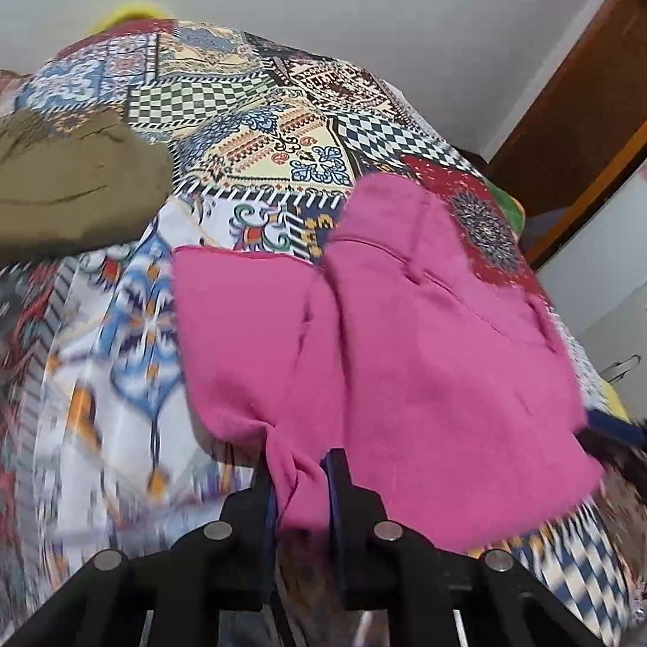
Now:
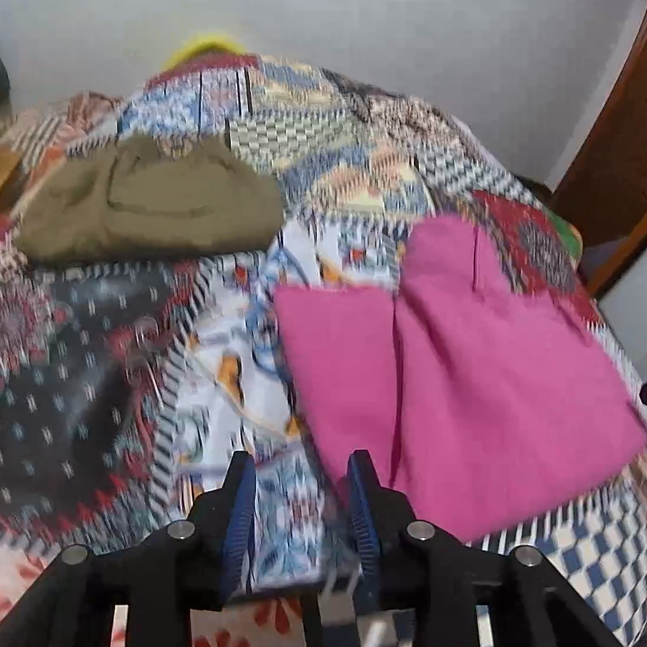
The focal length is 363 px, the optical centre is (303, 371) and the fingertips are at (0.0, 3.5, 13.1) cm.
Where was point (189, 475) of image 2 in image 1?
[51, 543]
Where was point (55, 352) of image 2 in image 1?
out of view
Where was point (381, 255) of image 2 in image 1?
[284, 234]
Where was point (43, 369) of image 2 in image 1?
out of view
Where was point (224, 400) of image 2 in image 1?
[75, 448]
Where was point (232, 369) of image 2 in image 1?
[83, 405]
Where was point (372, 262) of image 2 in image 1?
[272, 244]
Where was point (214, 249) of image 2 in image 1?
[84, 243]
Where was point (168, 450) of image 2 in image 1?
[31, 505]
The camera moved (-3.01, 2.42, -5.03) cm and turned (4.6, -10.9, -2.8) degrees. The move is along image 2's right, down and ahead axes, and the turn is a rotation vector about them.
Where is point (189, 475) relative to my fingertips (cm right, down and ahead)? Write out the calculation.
Match in image 1: (51, 543)
Lens distortion: too large to triangulate
Estimated depth ≈ 17.9 cm
Right of the camera ≈ -6.0 cm
Down from the camera ≈ 5.5 cm
From the fingertips = (right, down, depth) - fingertips = (-6.0, 5.5, 17.9) - (0.0, 3.5, 13.1) = (-6.0, 2.0, 4.8) cm
Between the fingers? no
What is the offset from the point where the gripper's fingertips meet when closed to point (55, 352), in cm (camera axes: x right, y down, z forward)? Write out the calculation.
Match in image 1: out of view, so can't triangulate
Estimated depth ≈ 18.4 cm
Right of the camera ≈ -15.2 cm
Down from the camera ≈ -1.2 cm
From the fingertips = (right, down, depth) - fingertips = (-15.2, -1.2, 18.4) - (0.0, 3.5, 13.1) = (-15.2, -4.7, 5.3) cm
Between the fingers? no
